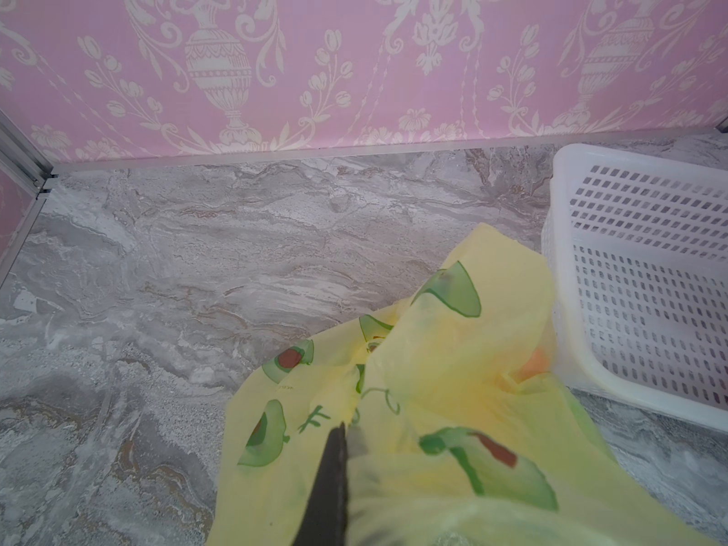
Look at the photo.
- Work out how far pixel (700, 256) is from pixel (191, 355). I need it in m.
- 0.616 m
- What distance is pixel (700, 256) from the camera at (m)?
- 0.404 m
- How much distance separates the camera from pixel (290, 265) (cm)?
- 38.0 cm
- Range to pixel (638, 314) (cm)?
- 37.8 cm
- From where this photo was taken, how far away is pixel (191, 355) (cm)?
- 31.9 cm
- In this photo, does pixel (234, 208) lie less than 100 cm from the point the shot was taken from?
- yes
